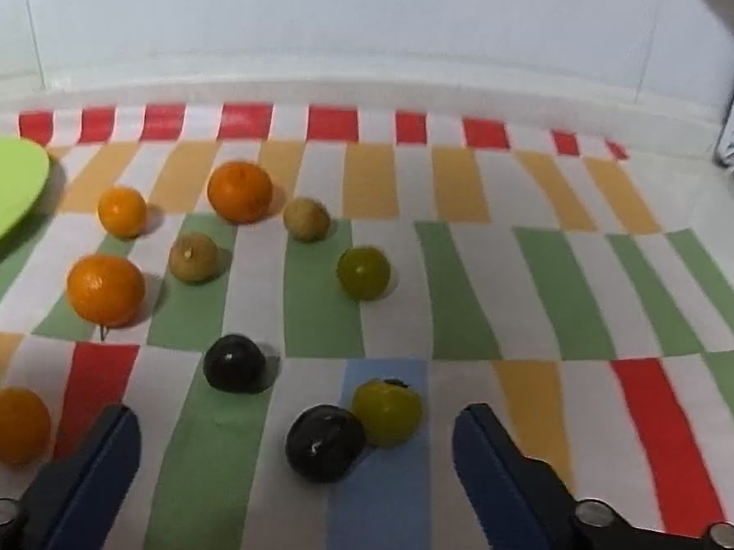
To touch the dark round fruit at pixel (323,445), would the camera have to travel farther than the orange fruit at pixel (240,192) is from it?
No.
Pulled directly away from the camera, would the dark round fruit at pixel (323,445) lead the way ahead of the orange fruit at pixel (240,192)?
No.
